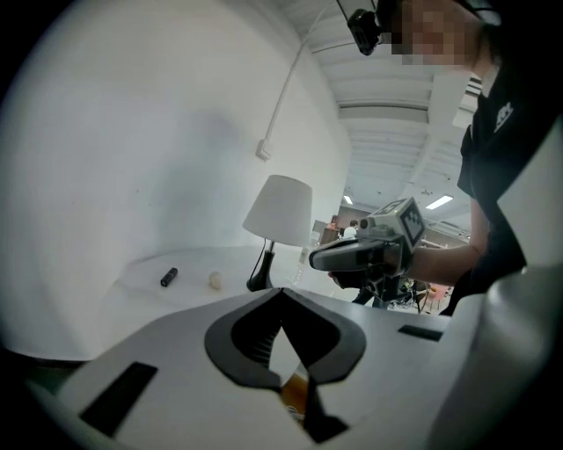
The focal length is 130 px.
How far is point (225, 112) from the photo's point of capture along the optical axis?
0.487 meters

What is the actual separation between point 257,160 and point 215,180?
283mm

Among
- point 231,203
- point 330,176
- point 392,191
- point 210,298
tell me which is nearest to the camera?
point 210,298

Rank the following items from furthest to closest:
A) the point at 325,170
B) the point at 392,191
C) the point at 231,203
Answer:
the point at 392,191, the point at 325,170, the point at 231,203

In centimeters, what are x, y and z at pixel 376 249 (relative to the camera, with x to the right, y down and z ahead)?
(12.5, 3.2, 15.2)

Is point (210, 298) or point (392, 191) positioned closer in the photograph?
point (210, 298)

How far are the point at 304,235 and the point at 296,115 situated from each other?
3.313 ft

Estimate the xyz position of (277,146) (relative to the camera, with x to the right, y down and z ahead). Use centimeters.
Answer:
(-2.6, -52.3, 80.4)

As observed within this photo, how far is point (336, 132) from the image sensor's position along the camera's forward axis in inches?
59.68

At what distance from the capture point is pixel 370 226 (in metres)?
0.202

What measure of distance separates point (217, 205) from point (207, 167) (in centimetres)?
18.5

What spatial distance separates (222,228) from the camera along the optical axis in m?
0.663

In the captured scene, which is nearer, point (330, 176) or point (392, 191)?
point (330, 176)

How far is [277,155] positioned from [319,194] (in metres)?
0.852

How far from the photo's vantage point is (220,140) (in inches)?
20.55

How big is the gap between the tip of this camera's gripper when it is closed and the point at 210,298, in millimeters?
328

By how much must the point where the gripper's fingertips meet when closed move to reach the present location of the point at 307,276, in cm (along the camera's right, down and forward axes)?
(12.4, 20.9, 53.2)

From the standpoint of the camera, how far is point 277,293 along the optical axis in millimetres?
98

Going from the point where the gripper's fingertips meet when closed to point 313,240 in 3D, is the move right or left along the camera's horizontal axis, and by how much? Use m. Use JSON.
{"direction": "right", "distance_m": 0.115}

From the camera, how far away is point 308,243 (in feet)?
1.253

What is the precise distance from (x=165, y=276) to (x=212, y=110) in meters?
0.677

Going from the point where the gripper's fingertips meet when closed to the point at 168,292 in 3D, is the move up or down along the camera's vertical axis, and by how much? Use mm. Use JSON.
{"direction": "down", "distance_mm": 127}

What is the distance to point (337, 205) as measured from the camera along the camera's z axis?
7.444ft

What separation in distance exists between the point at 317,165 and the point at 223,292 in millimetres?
1360

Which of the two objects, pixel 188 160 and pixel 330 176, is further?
pixel 330 176

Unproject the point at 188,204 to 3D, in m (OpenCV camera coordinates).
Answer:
(-0.399, -0.089, 0.501)

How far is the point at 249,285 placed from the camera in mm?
423
